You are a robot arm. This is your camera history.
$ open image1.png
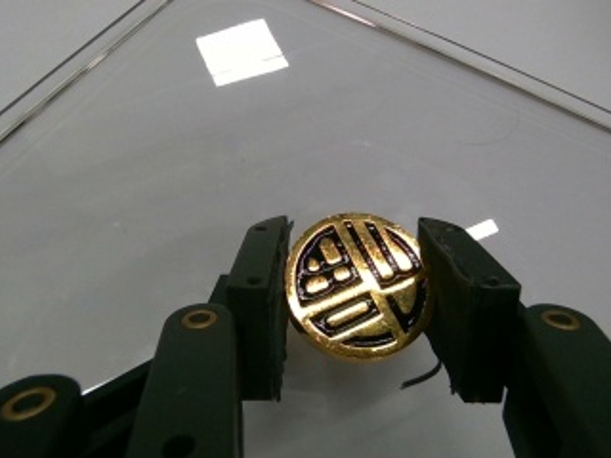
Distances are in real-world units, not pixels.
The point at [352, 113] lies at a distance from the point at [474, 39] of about 7.5 cm.
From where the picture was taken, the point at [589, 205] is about 14.6 cm away.
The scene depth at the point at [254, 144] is 14.7 cm.
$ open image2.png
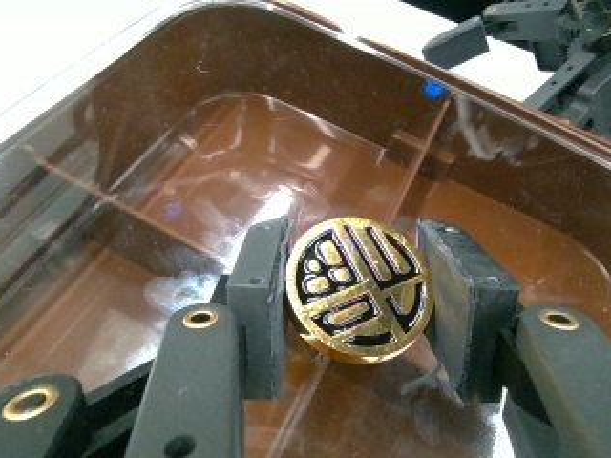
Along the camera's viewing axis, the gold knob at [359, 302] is 9.0 cm out.
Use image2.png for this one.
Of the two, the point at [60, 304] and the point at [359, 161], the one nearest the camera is the point at [60, 304].
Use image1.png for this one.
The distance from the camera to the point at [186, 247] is 12.8 cm.
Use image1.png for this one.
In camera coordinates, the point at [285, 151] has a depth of 14.6 cm.
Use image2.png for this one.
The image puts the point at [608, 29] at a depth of 18.9 cm.
